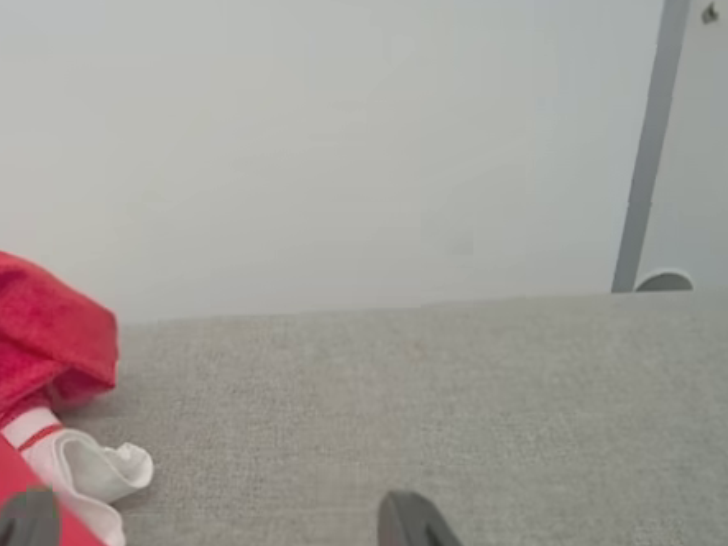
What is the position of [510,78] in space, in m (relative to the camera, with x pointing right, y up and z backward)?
(0.084, 0.113, -0.528)

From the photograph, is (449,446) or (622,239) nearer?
(449,446)

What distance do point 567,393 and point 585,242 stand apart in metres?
0.270

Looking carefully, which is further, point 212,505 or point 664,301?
point 664,301

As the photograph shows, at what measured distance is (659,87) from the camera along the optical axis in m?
0.567

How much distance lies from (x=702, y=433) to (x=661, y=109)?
328mm

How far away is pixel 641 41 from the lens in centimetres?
52.5

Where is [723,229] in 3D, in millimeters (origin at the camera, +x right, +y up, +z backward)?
(253, 27, -651)

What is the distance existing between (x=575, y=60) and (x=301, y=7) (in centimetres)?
16.3

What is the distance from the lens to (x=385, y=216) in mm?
559

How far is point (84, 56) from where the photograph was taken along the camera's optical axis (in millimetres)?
497

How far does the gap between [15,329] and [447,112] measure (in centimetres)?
34.0

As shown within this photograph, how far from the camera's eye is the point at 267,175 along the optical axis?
0.539 metres

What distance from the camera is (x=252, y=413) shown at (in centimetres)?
30.7

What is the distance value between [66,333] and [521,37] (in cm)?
34.7

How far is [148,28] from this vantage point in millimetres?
494

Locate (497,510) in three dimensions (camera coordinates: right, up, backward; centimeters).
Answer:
(4.1, -7.5, -26.1)

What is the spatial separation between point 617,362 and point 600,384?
0.020m

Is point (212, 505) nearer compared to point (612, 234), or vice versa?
point (212, 505)

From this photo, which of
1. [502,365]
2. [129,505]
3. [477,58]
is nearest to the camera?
[129,505]

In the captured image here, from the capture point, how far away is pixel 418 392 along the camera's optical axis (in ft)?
1.063

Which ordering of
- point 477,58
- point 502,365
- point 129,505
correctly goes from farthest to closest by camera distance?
point 477,58 > point 502,365 > point 129,505

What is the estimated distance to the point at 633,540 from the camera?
25.2cm
